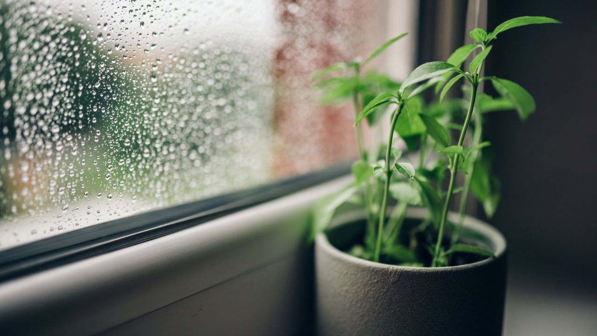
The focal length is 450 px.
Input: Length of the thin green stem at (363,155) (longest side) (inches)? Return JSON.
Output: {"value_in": 4.1}
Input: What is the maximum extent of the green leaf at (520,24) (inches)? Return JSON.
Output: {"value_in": 1.3}
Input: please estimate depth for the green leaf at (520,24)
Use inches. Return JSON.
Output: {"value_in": 7.7}
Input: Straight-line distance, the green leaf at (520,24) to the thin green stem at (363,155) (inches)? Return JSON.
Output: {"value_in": 4.2}
